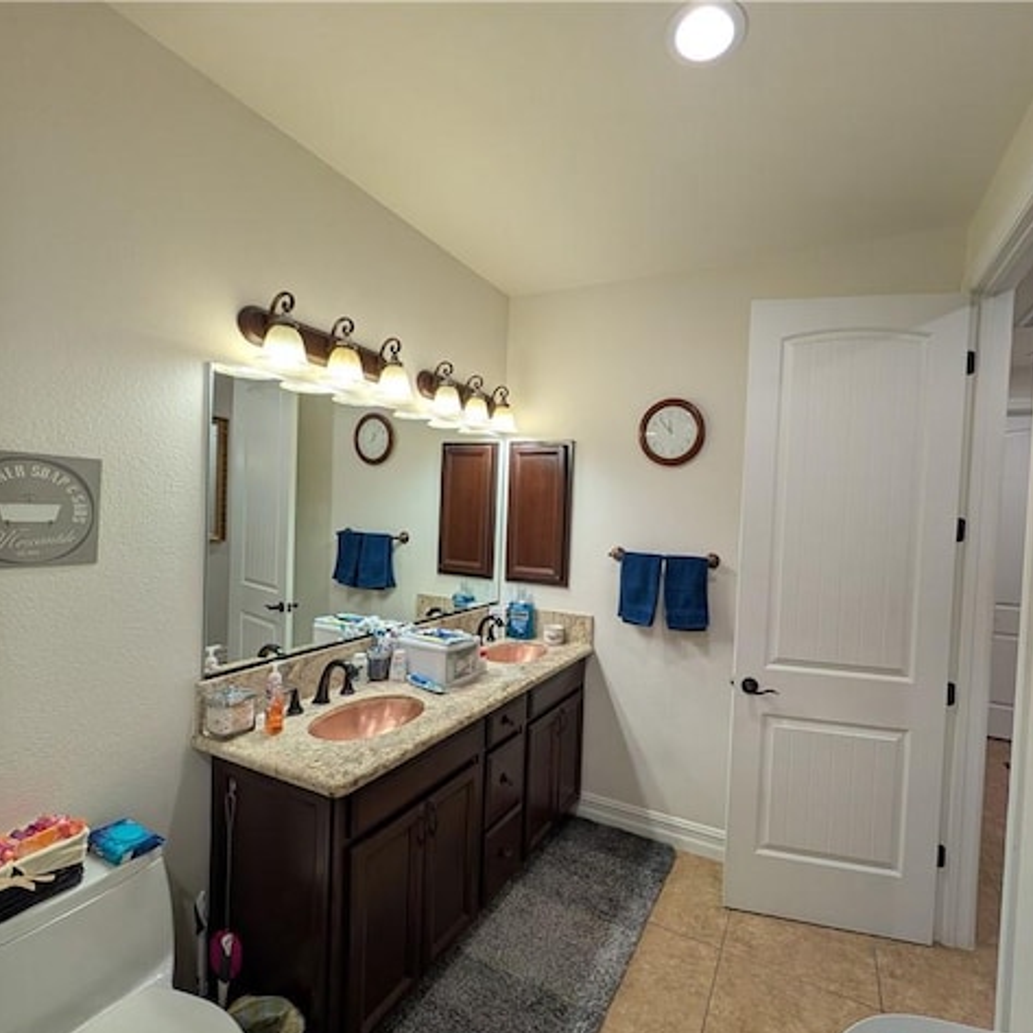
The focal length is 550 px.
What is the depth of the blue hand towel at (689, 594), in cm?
245.3
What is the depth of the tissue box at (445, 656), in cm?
202.7
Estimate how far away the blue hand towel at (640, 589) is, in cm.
252.3
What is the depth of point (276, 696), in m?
1.616
